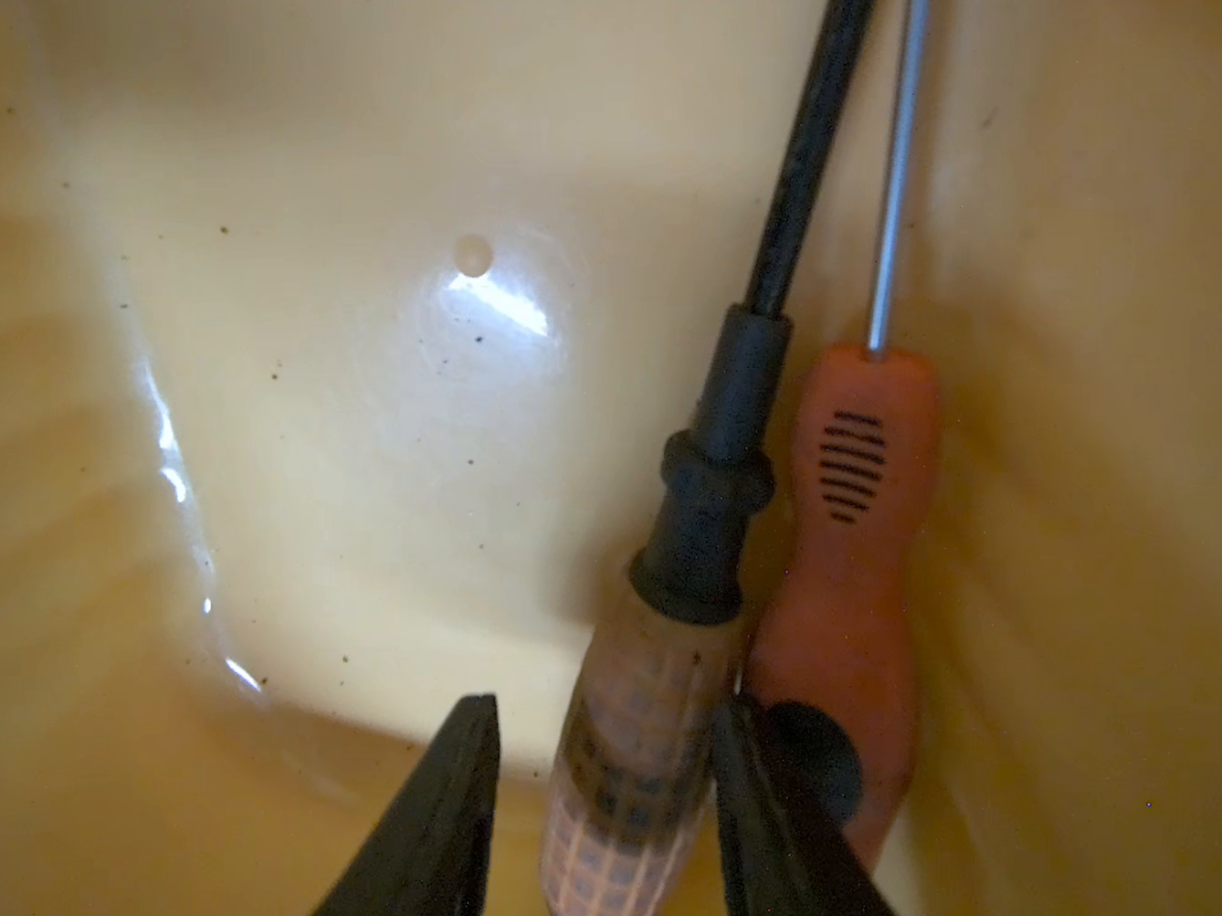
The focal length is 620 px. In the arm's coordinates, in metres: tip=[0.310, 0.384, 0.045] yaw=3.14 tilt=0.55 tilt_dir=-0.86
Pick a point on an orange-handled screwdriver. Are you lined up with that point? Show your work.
Orange-handled screwdriver: at (848, 539)
Going straight down, the gripper lands at: (593, 724)
Offset right in the picture ~ 0.037 m
Offset up in the picture ~ 0.030 m
Picture right, in the arm's axes = (cos(yaw), sin(yaw)) = (cos(3.14), sin(3.14)) = (-1.000, 0.002)
Picture up, in the arm's axes = (-sin(yaw), cos(yaw)) = (-0.002, -1.000)
Move = offset right * picture right + offset up * picture up = 0.037 * (-1.000, 0.002) + 0.030 * (-0.002, -1.000) = (-0.037, -0.030) m
Target = tip + move = (0.310, 0.384) + (-0.037, -0.030) = (0.273, 0.354) m
Length of the move = sqrt((-0.037)**2 + (-0.030)**2) = 0.048 m
Lined up (within 0.02 m)? 0.048 >= 0.02, so no
